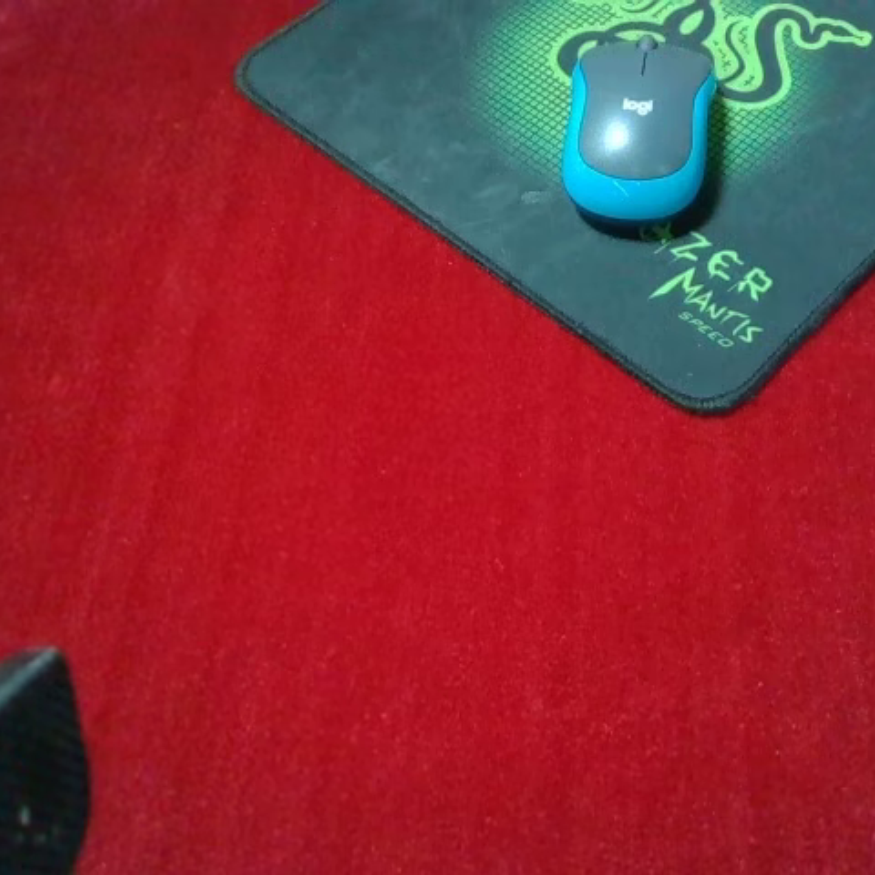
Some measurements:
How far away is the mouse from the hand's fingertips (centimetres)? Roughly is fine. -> 34 centimetres.
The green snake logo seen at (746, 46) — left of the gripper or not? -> No.
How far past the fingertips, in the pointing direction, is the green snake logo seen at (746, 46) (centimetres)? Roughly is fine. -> 41 centimetres.
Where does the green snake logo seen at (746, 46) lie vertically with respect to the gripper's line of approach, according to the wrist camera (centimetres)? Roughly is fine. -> Up: 4 centimetres.
